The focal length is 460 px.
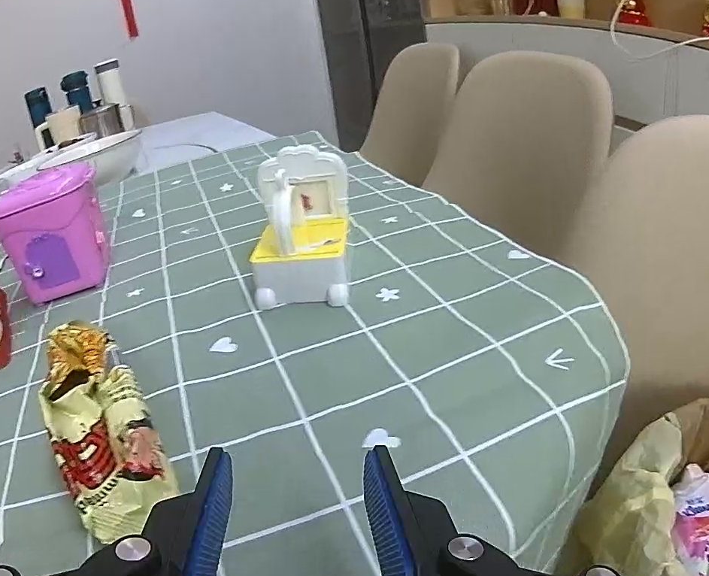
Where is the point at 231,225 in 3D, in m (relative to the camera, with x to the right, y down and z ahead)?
(-0.104, -0.055, 0.389)

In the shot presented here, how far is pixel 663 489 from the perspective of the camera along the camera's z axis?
0.188 metres

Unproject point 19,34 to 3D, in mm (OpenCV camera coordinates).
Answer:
(-1333, -1139, 1358)

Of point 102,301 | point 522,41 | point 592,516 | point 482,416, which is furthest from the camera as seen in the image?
point 522,41

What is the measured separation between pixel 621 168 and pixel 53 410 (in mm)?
369

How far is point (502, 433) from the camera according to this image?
0.175m

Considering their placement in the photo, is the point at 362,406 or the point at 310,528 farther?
the point at 362,406

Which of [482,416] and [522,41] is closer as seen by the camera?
[482,416]

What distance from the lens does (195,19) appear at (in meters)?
1.693

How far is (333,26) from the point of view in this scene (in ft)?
5.906

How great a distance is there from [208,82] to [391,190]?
1.774 m

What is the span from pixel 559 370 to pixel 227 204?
0.347 metres

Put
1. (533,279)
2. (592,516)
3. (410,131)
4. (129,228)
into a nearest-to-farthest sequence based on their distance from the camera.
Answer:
1. (592,516)
2. (533,279)
3. (129,228)
4. (410,131)

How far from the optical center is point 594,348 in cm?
21.7

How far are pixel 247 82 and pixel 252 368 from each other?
2003 millimetres

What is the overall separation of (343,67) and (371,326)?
189.6 centimetres

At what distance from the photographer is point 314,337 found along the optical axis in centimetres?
24.2

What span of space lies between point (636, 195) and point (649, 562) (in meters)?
0.229

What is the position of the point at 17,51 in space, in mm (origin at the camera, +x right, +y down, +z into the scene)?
(-1349, -1066, 1389)

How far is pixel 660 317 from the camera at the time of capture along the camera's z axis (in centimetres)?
27.5

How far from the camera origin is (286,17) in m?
1.846

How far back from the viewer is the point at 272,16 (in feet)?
5.972

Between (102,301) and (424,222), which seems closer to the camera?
(102,301)
